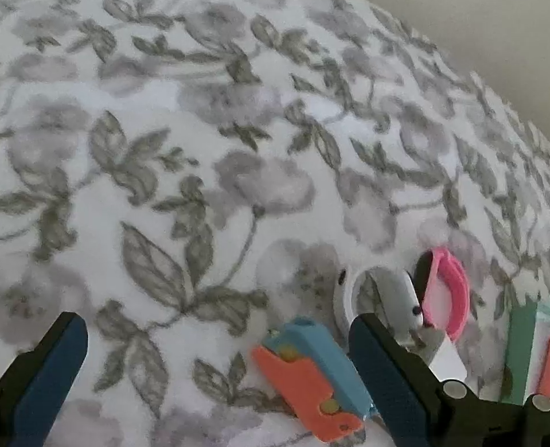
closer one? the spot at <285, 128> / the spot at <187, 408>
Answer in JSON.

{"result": "spot at <187, 408>"}

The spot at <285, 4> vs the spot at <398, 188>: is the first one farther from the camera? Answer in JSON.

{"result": true}

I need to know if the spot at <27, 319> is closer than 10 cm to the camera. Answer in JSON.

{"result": false}

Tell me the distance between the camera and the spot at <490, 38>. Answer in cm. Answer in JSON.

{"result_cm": 36.4}

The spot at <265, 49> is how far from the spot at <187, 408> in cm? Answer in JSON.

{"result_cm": 28.5}

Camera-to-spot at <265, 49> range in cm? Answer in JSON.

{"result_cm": 28.8}

